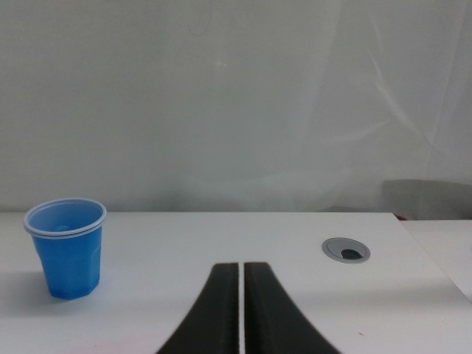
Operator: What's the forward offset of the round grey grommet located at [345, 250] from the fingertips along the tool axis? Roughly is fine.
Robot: 377 mm more.
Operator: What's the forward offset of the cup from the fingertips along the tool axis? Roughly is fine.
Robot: 300 mm more.
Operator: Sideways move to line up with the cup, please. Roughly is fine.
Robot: For the cup: 169 mm left.
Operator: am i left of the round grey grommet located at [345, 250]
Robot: yep
